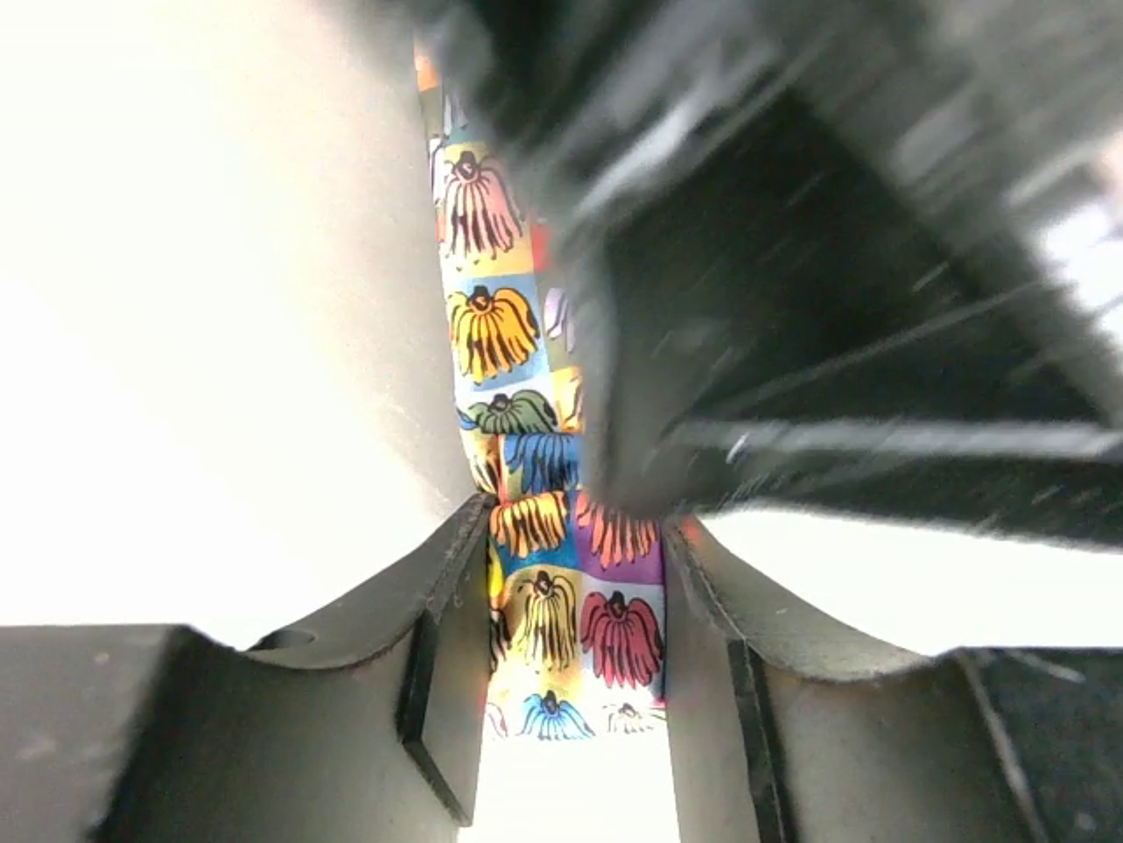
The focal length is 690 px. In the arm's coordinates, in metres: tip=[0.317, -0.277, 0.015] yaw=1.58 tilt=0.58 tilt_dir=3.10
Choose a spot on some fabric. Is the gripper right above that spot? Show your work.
Fabric: at (574, 569)
Going straight down, the gripper lands at: (574, 510)
Error right in the image ~ -0.001 m
Error up in the image ~ -0.002 m
Image right, in the arm's axes = (cos(yaw), sin(yaw)) = (cos(1.58), sin(1.58)) = (-0.009, 1.000)
Image up, in the arm's axes = (-sin(yaw), cos(yaw)) = (-1.000, -0.009)
Move = error right * image right + error up * image up = -0.001 * (-0.009, 1.000) + (-0.002) * (-1.000, -0.009) = (0.002, -0.001) m
Goal = tip + move = (0.317, -0.277) + (0.002, -0.001) = (0.319, -0.278) m
Length of the move = sqrt(0.002**2 + (-0.001)**2) = 0.002 m
Lined up (within 0.02 m)? 0.002 < 0.02, so yes
